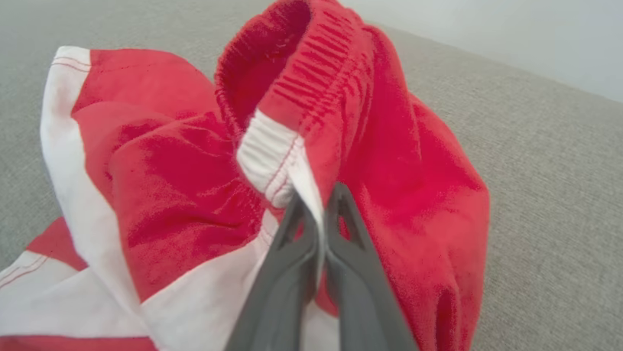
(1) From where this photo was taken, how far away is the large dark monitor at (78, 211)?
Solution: large dark monitor not visible
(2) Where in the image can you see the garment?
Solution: (167, 185)
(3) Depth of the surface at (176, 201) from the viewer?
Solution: approx. 12.6 centimetres
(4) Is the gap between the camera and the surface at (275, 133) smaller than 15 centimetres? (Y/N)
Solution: Y
